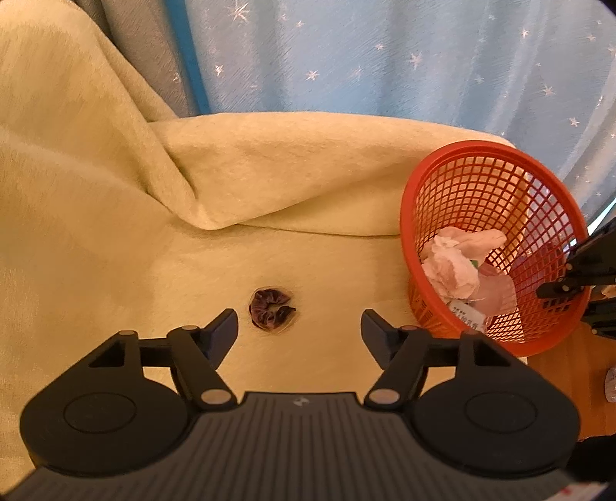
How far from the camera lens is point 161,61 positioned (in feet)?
1.01

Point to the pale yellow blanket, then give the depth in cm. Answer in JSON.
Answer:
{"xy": [114, 231], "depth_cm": 26.3}

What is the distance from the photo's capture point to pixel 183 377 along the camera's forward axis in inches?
2.68

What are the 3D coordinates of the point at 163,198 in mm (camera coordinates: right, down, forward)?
(-173, -62, 335)

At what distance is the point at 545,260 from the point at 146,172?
0.48 meters

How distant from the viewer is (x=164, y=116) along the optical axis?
13.76 inches

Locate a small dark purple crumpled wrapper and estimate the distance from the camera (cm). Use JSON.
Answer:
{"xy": [272, 314], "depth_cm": 31.7}

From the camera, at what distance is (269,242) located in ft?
1.36

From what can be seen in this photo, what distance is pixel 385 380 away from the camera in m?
0.07

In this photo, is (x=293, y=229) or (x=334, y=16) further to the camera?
(x=293, y=229)

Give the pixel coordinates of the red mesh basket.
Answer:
(422, 185)

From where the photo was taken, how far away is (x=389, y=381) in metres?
0.07

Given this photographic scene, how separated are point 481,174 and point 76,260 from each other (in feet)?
1.37

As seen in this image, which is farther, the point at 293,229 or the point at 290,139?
the point at 293,229

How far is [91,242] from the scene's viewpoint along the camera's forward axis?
0.751ft

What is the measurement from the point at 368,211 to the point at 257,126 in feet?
0.61

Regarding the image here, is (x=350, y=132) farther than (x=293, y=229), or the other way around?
(x=293, y=229)

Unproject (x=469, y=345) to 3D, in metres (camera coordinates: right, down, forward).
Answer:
(0.054, 0.031, 0.078)

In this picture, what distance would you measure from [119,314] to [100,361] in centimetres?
24.9

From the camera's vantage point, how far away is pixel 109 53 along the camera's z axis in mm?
231

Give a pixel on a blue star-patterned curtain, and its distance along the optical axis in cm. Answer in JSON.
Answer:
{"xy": [385, 58], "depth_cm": 33.1}
